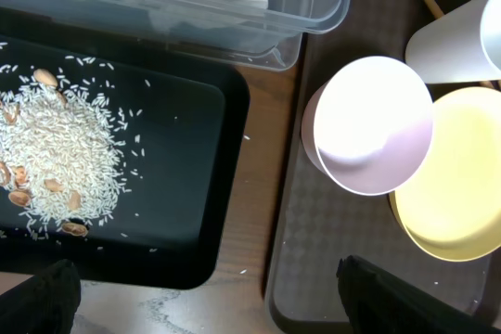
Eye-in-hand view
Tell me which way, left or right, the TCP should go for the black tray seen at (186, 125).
Left
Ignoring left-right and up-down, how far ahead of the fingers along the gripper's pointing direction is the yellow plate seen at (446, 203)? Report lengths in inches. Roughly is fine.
8in
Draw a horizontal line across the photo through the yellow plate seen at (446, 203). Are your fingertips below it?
Yep
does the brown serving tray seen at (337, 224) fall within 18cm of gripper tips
Nope
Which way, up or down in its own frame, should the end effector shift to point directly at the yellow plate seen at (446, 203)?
Down
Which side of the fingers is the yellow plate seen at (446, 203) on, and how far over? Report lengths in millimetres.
269mm right
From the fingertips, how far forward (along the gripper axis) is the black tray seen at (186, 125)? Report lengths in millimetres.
193mm
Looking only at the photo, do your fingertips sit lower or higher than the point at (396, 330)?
Higher
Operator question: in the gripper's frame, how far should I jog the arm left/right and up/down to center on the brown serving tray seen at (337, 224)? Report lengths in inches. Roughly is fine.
5in right, 5in down
